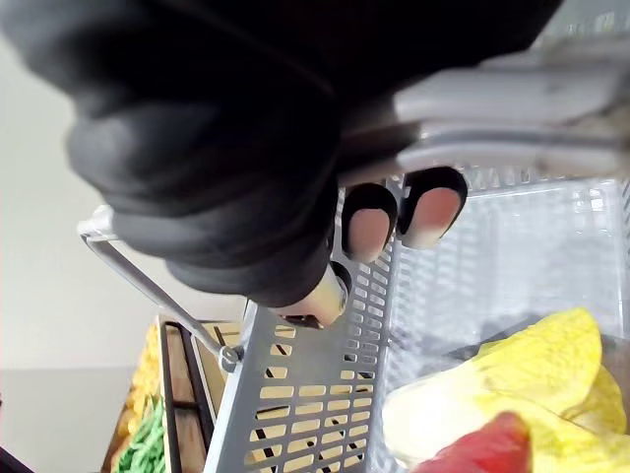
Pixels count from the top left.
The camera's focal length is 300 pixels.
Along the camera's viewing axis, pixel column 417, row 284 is 0.32 meters out.
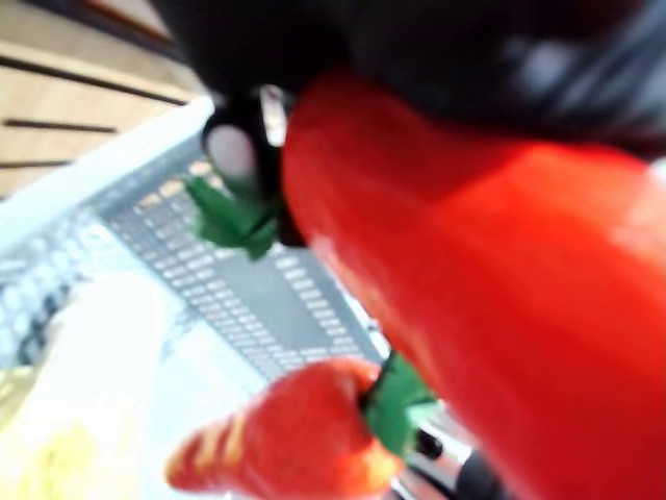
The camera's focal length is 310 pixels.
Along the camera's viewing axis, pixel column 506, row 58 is 0.04 meters out.
